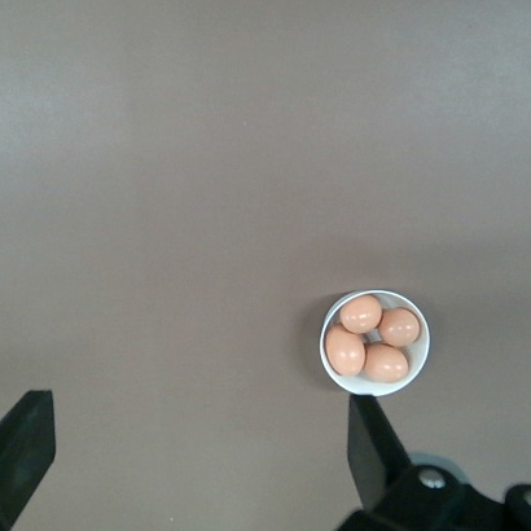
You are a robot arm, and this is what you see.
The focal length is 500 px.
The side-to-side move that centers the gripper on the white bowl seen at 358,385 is fourteen centimetres right.
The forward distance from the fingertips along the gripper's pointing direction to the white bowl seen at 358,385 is thirty-six centimetres.
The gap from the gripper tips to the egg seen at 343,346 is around forty centimetres.
